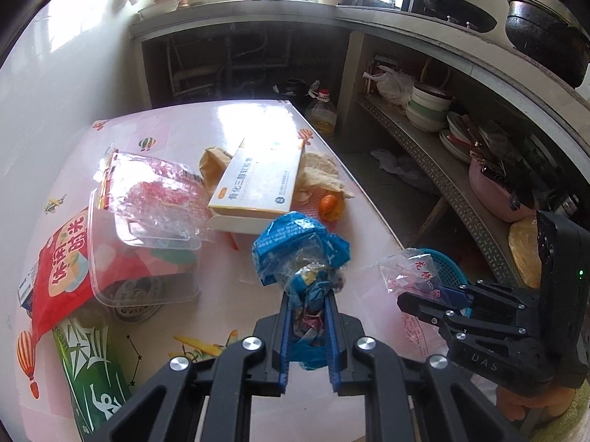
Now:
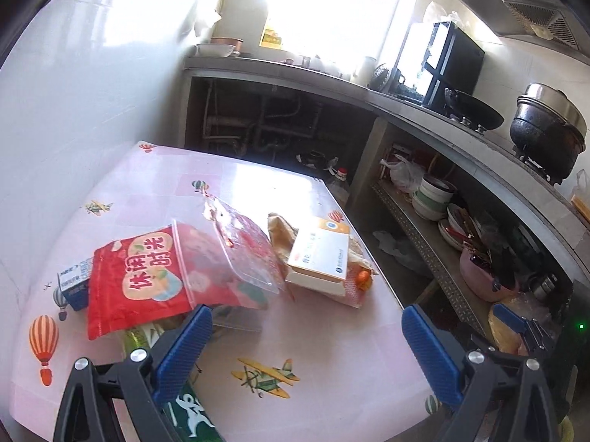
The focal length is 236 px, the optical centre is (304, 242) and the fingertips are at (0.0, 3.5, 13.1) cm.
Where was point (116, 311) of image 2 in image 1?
[43, 313]
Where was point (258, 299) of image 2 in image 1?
[180, 260]
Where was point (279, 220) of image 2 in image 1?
[211, 152]
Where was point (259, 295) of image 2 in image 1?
[183, 255]
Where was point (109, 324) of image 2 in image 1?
[39, 329]
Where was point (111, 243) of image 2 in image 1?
[49, 239]
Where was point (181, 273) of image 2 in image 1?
[88, 253]
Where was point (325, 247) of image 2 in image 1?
[263, 173]
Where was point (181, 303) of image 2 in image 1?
[86, 289]
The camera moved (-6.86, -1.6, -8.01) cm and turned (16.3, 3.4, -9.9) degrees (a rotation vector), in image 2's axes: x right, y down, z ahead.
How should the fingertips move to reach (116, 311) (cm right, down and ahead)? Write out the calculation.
Match in image 1: (43, 313)
Lens distortion: too large to triangulate
Depth ≈ 14.5 cm
Right of the camera ≈ -15.8 cm
Down from the camera ≈ 5.8 cm
Offset = (right, down, depth) - fingertips = (-15.8, 5.8, 14.5) - (0.0, 3.5, 13.1) = (-15.8, 2.3, 1.4) cm
Between the fingers? no
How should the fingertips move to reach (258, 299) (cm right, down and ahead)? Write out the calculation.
Match in image 1: (180, 260)
Lens distortion: too large to triangulate
Depth ≈ 23.5 cm
Right of the camera ≈ -4.7 cm
Down from the camera ≈ 5.8 cm
Offset = (right, down, depth) - fingertips = (-4.7, 5.8, 23.5) - (0.0, 3.5, 13.1) = (-4.7, 2.3, 10.4) cm
Between the fingers? no
